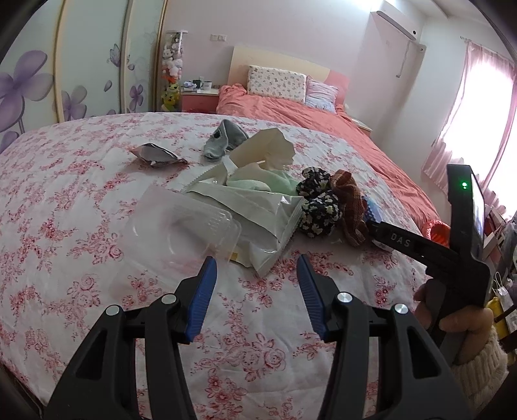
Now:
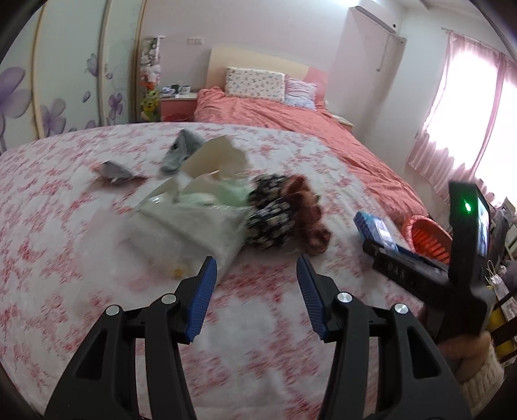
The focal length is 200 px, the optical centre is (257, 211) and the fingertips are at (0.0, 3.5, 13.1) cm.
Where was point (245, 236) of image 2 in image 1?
[297, 222]
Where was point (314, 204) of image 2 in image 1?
[361, 197]
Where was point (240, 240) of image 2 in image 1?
[292, 226]
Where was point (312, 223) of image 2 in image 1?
[359, 214]
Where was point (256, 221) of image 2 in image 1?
[313, 209]
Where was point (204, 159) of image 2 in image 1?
[252, 149]
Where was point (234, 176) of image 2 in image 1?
[280, 168]
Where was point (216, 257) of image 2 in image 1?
[274, 240]
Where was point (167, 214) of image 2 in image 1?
[223, 197]
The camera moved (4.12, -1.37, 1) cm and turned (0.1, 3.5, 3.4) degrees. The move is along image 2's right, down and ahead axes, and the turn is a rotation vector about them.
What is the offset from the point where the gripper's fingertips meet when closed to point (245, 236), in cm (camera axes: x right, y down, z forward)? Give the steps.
Match in image 1: (297, 222)
Lens distortion: small
Corrected for the turn = (297, 222) rotated by (-0.1, -3.5, -3.4) degrees = (285, 220)
Parallax in x = 285 - 245 = 40 px
Pixels from centre = 285 - 257 = 28 px
Depth = (focal length * move right - pixels from centre * move ahead) / parallax = (200 * 4.12 - 28 * 1) / 40 = (824 - 28) / 40 = 796 / 40 = 19.9 cm
Right of the camera = (x - centre x) * depth / focal length = (245 - 257) * 19.9 / 200 = -1.2 cm
Down from the camera = (y - centre y) * depth / focal length = (236 - 211) * 19.9 / 200 = 2.5 cm
Offset = (right, down, depth) - fingertips = (-1.2, 2.5, 19.9) - (0.0, 3.5, 13.1) = (-1.2, -1.0, 6.8) cm
Between the fingers? no
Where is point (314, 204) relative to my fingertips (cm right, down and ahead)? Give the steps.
Match in image 1: (361, 197)
Lens distortion: too large to triangulate
Depth: about 19.3 cm
Right of the camera: about 5.7 cm
Down from the camera: about -0.7 cm
Offset = (right, down, depth) - fingertips = (5.7, -0.7, 19.3) - (0.0, 3.5, 13.1) = (5.7, -4.2, 6.2) cm
Between the fingers? no
